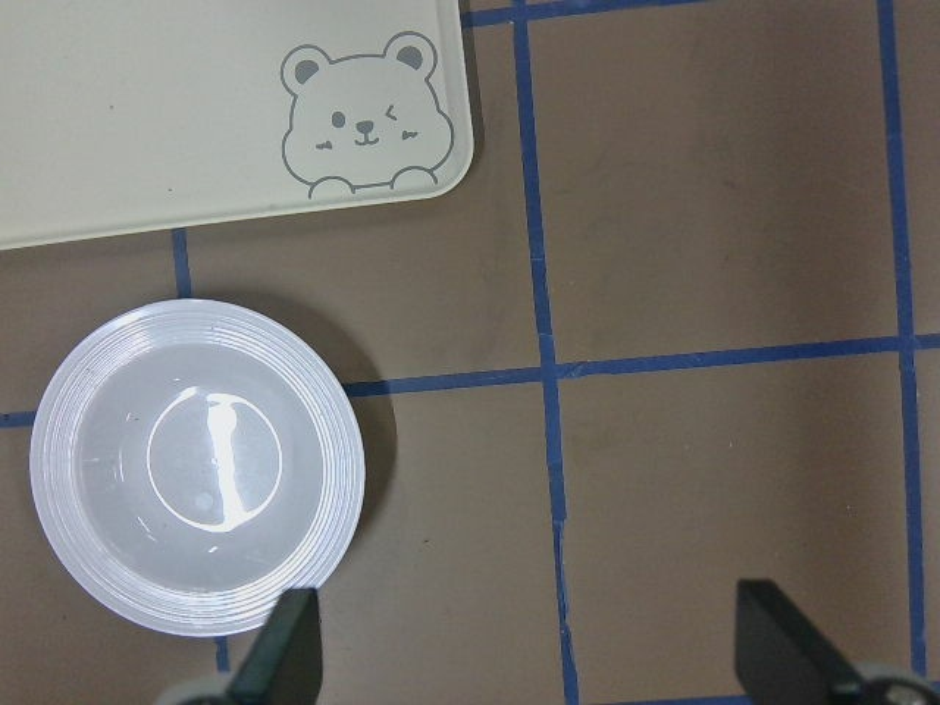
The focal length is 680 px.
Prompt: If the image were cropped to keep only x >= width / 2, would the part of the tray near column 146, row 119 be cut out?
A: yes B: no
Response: A

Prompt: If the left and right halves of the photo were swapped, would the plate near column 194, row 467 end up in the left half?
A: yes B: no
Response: B

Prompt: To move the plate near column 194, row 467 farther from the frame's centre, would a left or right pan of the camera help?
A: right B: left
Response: A

